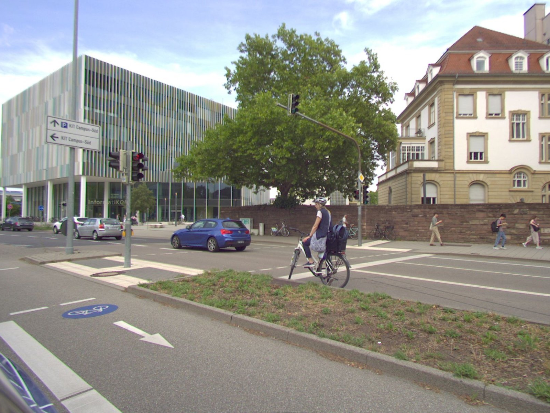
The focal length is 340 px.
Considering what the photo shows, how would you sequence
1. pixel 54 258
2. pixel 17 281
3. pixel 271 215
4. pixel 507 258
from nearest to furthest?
pixel 17 281
pixel 54 258
pixel 507 258
pixel 271 215

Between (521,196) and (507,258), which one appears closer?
(507,258)

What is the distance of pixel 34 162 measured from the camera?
7254 cm

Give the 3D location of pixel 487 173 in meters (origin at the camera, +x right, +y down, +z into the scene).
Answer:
(20.83, -3.09, 32.61)

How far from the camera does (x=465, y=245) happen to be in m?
18.0

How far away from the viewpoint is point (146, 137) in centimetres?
6842

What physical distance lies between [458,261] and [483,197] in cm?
2470

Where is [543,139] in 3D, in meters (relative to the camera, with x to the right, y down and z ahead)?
(26.37, -6.40, 32.52)

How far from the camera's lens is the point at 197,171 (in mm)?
25253

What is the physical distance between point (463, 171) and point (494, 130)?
5.02 m

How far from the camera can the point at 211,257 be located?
40.5 ft

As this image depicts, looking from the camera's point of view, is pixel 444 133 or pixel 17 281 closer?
pixel 17 281

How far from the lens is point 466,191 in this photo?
32.7 meters

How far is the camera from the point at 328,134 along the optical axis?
64.0 ft

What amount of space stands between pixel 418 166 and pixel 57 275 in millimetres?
32009

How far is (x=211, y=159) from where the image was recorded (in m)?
23.2

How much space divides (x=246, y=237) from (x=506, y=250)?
12.3m

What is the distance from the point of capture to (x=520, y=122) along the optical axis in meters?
32.8

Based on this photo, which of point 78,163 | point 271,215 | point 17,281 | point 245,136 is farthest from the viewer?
point 78,163

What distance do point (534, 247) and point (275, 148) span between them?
48.2 feet

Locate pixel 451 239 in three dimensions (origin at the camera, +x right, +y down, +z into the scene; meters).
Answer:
(10.42, 1.89, 19.75)

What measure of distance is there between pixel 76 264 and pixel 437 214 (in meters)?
16.5

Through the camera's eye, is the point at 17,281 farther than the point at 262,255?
No
